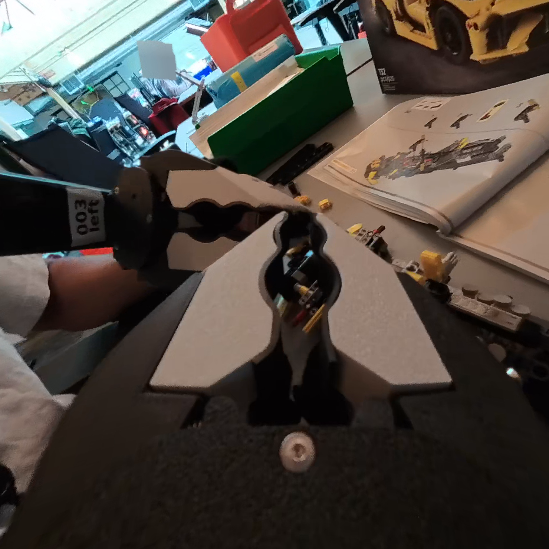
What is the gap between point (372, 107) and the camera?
0.481 m

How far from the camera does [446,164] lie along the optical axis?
26.5cm

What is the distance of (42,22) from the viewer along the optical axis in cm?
459.9

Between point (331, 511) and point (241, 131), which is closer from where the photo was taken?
point (331, 511)

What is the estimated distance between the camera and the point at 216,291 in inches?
3.60

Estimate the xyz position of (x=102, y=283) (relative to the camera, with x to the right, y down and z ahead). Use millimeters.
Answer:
(-217, 7, 410)

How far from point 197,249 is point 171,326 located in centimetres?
11.3

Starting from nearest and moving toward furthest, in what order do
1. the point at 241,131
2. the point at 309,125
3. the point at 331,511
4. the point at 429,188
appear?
the point at 331,511, the point at 429,188, the point at 241,131, the point at 309,125

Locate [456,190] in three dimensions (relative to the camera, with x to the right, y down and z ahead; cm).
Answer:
(15.2, -7.0, 22.8)

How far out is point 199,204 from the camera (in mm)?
188

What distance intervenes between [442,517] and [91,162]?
1654mm

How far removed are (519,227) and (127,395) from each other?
25.0 cm

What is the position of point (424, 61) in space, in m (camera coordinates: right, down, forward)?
(0.210, -0.300, 0.372)

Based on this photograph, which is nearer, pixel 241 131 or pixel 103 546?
pixel 103 546

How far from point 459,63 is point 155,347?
0.460 metres

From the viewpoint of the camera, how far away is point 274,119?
0.496 m

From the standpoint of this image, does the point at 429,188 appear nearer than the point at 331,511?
No

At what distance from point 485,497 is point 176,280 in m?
0.188

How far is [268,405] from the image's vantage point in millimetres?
224

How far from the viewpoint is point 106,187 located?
129.6 centimetres

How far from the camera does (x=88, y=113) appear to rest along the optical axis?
507.1 centimetres

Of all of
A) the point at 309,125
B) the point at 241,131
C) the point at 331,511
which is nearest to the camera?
the point at 331,511
